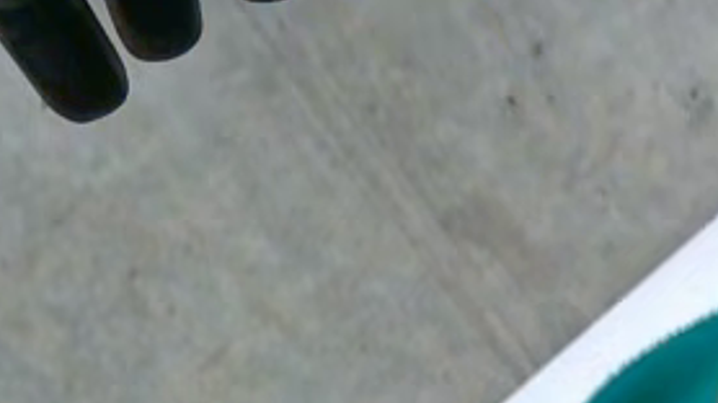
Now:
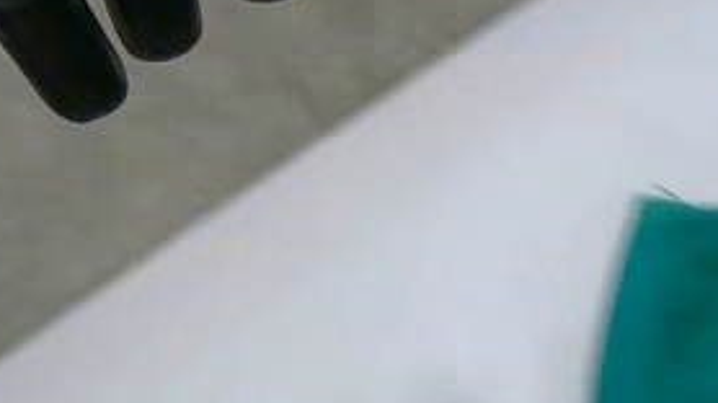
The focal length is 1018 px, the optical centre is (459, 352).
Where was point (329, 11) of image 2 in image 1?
[515, 269]
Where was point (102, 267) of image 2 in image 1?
out of view
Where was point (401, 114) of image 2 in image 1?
[595, 354]
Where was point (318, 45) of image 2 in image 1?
[508, 300]
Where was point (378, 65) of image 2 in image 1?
[566, 311]
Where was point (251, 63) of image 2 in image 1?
[449, 325]
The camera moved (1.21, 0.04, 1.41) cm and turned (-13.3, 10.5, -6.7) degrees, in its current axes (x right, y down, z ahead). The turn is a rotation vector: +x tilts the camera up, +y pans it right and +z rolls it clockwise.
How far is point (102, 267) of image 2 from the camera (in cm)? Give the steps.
Same point in image 1: out of view, so can't triangulate
Depth ≈ 61.9 cm
